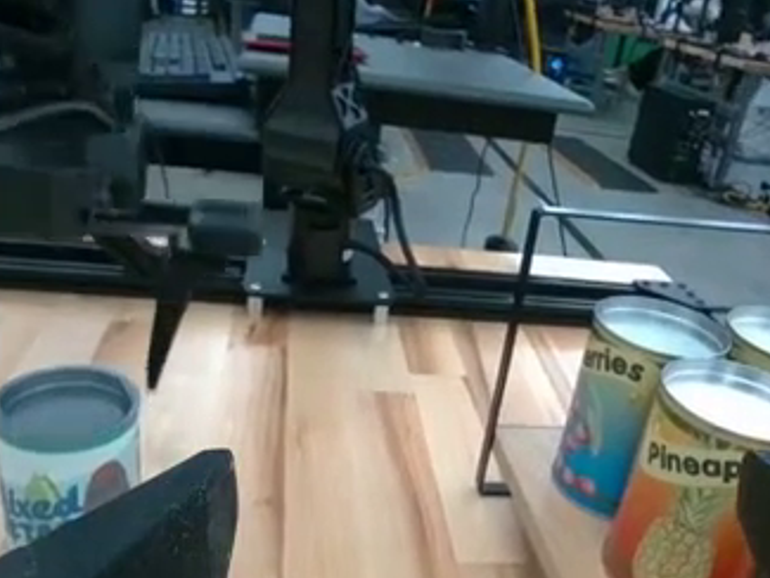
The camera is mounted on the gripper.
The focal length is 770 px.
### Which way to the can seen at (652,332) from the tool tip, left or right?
Right.

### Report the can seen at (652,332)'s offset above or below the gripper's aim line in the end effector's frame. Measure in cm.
Down by 6.9 cm.

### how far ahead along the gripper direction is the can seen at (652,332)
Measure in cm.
About 25.1 cm.

